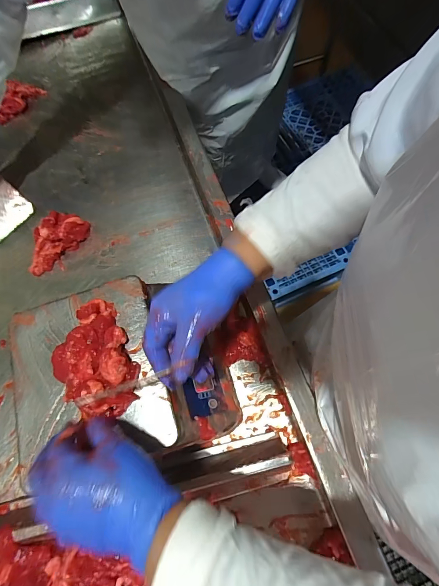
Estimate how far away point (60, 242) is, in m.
0.576
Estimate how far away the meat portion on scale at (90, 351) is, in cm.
38.3
